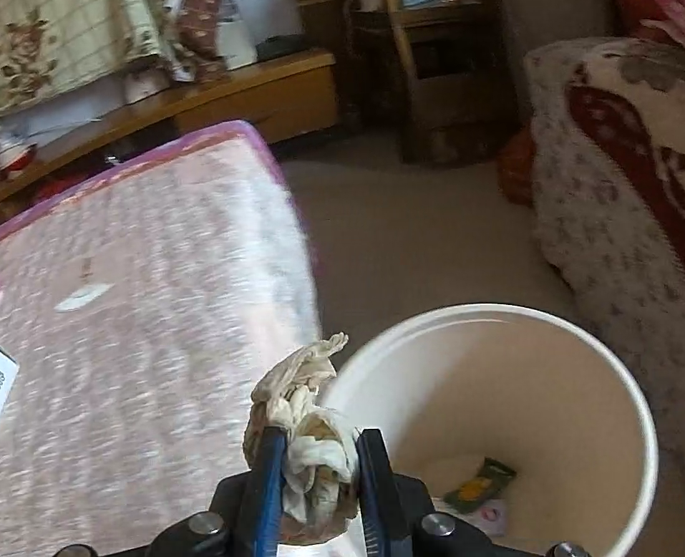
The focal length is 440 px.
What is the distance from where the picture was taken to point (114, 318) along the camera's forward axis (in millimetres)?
341

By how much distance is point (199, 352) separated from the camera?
0.288 meters

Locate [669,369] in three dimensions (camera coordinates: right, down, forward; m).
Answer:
(0.475, 0.115, 0.496)

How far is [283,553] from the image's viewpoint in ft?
0.570

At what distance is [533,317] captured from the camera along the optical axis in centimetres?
35.5

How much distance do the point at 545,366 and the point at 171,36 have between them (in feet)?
4.821

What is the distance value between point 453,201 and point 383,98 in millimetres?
503

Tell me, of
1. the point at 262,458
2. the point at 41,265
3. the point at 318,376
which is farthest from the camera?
the point at 41,265

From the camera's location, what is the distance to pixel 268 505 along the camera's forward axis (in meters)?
0.079

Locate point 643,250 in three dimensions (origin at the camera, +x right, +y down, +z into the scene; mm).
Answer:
(422, -49, 512)

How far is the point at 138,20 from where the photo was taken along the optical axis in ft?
3.795

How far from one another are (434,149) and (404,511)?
1.334 m

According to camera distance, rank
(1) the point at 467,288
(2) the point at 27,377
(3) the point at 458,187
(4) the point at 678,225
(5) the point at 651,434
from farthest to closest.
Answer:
1. (3) the point at 458,187
2. (1) the point at 467,288
3. (4) the point at 678,225
4. (2) the point at 27,377
5. (5) the point at 651,434

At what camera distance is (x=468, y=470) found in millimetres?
482

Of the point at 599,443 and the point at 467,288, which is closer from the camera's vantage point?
the point at 599,443

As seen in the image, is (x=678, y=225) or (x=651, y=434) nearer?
(x=651, y=434)

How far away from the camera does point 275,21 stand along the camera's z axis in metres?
1.457

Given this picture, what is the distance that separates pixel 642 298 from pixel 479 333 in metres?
0.362

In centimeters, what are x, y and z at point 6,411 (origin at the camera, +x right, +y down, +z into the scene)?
(-28.4, 10.5, 27.9)

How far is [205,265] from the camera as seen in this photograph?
1.223 ft

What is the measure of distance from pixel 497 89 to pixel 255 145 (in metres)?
0.925

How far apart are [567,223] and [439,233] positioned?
15.77 inches

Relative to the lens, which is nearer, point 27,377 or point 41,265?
point 27,377
